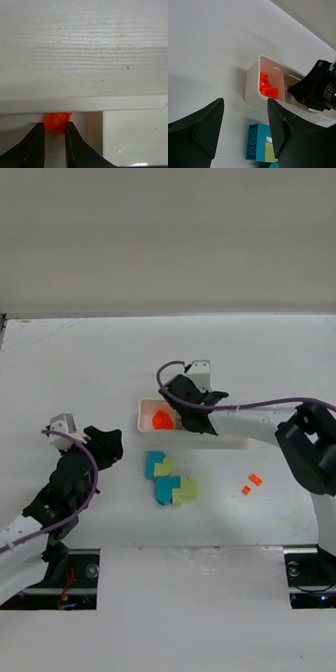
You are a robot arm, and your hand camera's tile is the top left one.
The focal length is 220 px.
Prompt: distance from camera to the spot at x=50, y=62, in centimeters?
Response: 15.8 cm

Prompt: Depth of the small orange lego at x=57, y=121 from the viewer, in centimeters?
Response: 14.8 cm

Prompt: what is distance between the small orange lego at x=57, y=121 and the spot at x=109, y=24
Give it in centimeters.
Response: 7.9 cm

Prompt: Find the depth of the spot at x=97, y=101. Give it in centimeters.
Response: 10.3 cm

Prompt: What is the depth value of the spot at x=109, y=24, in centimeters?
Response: 16.6 cm

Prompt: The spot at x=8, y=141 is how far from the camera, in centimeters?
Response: 15.0 cm

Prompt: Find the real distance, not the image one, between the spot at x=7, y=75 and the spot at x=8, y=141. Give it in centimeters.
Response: 4.7 cm

